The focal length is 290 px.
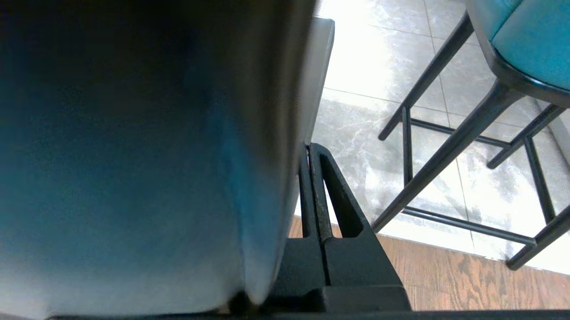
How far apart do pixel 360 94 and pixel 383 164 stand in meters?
0.365

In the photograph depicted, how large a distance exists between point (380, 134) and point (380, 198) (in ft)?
0.864

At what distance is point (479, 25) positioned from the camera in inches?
20.53

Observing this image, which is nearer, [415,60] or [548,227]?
[548,227]

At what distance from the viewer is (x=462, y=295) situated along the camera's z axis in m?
0.756

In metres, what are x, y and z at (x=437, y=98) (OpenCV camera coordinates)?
(0.663, -0.270, 1.253)

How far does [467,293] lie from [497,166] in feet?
1.716

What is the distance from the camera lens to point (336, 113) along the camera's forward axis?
1121 mm

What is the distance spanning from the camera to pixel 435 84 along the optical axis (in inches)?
51.66

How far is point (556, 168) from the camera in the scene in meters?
1.061

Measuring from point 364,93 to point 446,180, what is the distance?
1.570ft

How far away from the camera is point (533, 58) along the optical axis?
40.8 cm

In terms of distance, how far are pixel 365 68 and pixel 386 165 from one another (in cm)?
55.4

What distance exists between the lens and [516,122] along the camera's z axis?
3.973ft

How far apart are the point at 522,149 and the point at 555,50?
3.052 feet

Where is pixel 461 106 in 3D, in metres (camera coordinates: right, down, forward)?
(0.764, -0.228, 1.239)

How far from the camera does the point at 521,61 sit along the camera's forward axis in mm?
426

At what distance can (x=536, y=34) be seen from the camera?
0.393 m

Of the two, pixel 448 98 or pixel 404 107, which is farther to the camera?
pixel 448 98

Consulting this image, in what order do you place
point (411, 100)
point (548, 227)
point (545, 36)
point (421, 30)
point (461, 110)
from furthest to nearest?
point (421, 30), point (461, 110), point (411, 100), point (548, 227), point (545, 36)

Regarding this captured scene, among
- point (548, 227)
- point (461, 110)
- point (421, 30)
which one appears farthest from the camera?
point (421, 30)

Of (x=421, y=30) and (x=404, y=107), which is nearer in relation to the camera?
(x=404, y=107)

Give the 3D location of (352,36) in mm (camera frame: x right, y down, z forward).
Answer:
(340, -636, 1479)
